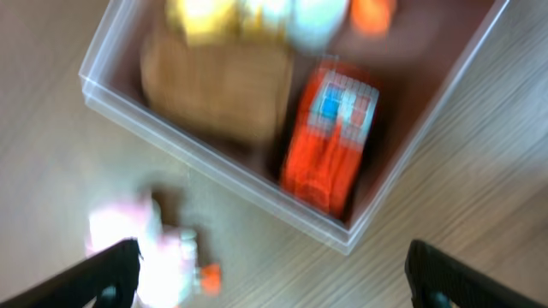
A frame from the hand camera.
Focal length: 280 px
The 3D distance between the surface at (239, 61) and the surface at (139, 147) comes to 14 cm.
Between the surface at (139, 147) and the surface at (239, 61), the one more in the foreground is the surface at (239, 61).
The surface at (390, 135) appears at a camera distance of 25 cm.
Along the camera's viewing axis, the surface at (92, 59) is 26 cm out.
